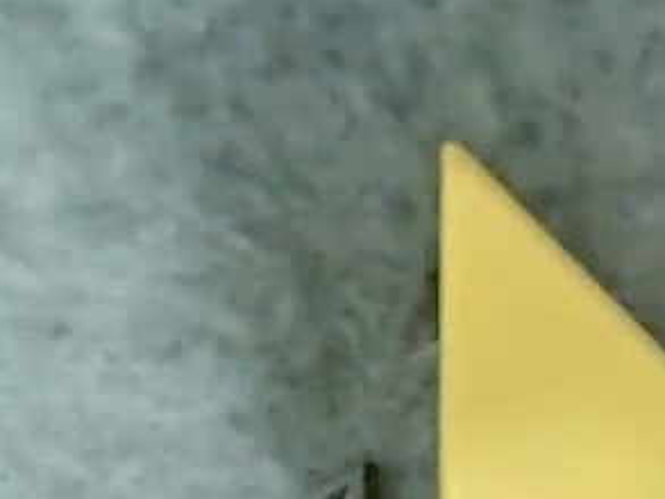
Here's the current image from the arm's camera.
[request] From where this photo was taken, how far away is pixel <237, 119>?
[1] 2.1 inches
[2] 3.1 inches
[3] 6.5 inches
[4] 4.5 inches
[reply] [4] 4.5 inches
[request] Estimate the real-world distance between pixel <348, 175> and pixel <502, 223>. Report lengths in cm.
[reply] 1.8 centimetres.
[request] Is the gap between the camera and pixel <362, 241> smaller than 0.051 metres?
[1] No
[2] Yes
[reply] [1] No
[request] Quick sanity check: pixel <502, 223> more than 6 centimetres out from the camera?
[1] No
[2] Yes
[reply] [2] Yes
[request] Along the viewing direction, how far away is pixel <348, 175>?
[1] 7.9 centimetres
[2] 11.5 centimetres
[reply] [2] 11.5 centimetres
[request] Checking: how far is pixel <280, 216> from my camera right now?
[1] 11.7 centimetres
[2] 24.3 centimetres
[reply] [1] 11.7 centimetres
